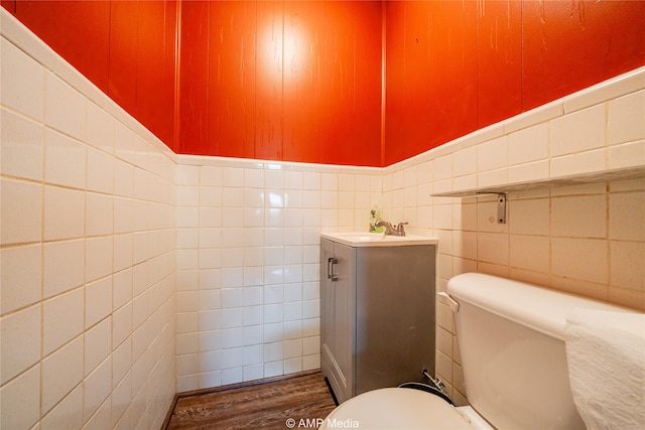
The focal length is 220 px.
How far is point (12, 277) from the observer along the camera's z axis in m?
0.39

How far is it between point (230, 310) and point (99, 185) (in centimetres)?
99

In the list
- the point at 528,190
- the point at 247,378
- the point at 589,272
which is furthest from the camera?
the point at 247,378

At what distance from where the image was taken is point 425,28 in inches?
48.5

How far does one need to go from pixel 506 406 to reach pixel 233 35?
2.13 metres

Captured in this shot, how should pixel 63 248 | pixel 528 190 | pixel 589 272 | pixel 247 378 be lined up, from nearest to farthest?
pixel 63 248
pixel 589 272
pixel 528 190
pixel 247 378

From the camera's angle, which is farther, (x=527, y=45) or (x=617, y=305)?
(x=527, y=45)

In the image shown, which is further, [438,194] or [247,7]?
[247,7]

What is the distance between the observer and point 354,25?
158cm

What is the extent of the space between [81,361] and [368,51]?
2.12 m

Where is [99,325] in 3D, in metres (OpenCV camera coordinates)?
(-0.62, 0.31, 0.60)

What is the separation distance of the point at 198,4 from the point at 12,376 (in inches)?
72.3

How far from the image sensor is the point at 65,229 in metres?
0.50

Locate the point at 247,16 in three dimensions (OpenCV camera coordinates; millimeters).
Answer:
(-482, -1274, 1384)

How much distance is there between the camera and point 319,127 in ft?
5.00

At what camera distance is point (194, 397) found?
1256 mm

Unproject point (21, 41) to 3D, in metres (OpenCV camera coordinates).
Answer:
(-0.56, -0.32, 0.40)

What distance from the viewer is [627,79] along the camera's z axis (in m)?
0.54

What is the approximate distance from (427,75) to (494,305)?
4.02 ft

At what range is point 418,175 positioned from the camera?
4.14ft

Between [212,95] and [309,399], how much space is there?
191cm

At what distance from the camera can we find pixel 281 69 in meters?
1.44

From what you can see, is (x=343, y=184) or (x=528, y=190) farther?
(x=343, y=184)
